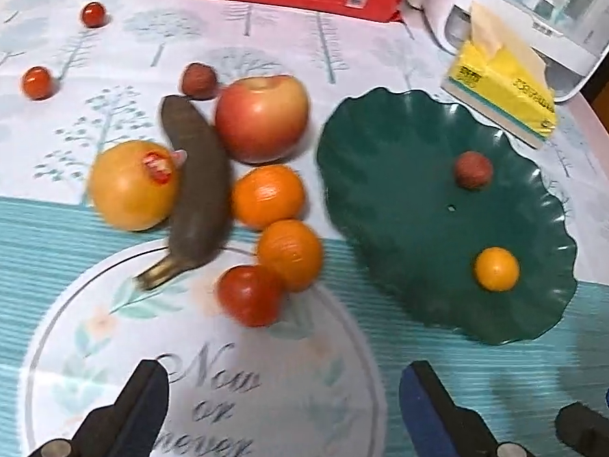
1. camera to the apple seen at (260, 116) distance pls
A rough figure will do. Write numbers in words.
Twenty-six centimetres.
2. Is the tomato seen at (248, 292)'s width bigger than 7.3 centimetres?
No.
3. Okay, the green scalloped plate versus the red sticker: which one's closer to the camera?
The red sticker.
